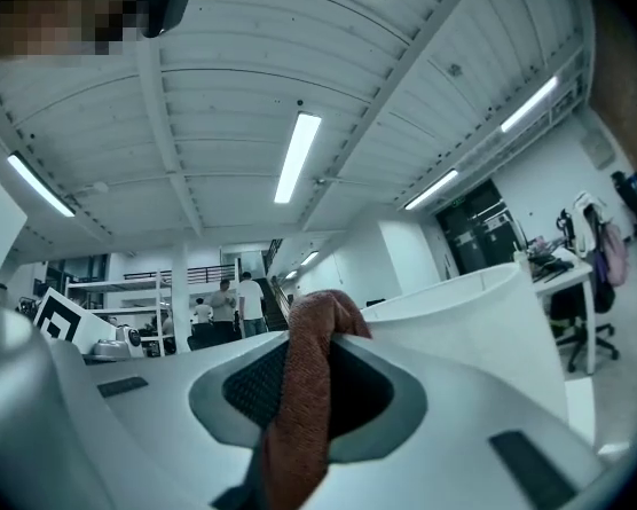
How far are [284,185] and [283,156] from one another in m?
0.449

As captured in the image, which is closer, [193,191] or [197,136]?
[197,136]

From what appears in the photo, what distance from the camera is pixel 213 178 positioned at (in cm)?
192.7

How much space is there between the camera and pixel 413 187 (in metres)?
3.244

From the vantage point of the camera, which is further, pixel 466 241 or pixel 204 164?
pixel 466 241

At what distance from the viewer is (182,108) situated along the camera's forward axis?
98.8 cm

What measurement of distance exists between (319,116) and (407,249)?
3075mm

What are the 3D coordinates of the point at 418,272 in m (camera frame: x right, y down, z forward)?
(2.066, 0.364, 3.314)

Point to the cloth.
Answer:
(303, 408)

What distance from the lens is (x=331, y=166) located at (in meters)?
2.316

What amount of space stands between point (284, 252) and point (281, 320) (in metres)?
2.212

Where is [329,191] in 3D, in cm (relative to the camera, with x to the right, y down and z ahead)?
(17.6, -98.3, 259.4)

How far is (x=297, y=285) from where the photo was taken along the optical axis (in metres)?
5.757

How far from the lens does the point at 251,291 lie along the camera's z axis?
3184 millimetres

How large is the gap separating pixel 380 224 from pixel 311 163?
1930mm

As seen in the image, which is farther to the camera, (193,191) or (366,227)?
(366,227)

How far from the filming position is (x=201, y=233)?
2.745 meters

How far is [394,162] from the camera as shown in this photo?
8.194 ft
